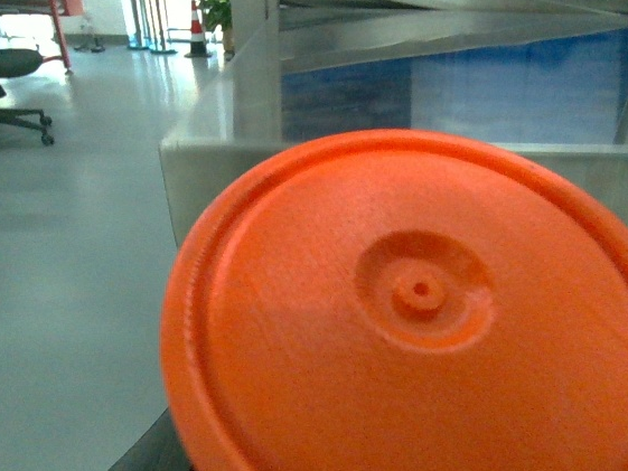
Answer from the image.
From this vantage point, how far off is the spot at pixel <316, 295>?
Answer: 72 mm
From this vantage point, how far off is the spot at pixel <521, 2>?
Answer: 654 mm
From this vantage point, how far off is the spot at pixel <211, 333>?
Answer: 69 mm
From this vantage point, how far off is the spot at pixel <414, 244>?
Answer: 75 mm
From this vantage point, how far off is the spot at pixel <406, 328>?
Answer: 68 mm
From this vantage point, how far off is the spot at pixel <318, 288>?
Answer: 72 mm
